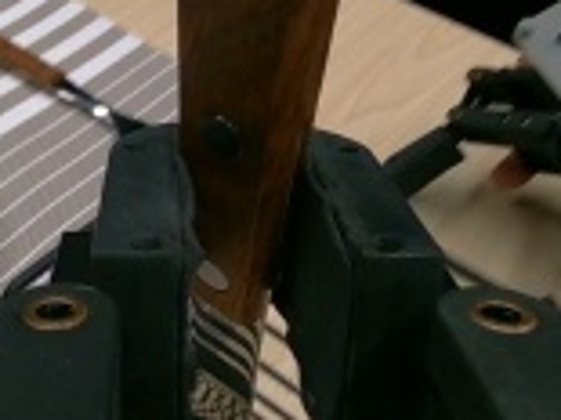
Prompt: Depth of the surface at (16, 88) from the viewer? In inches, please.
Response: 15.5

Prompt: Depth of the surface at (284, 48) from the viewer? In inches, please.
Response: 3.0

Prompt: Depth of the surface at (475, 124) from the viewer? In inches, please.
Response: 14.6

Prompt: Depth of the surface at (157, 381) from the viewer? In inches, please.
Response: 3.1

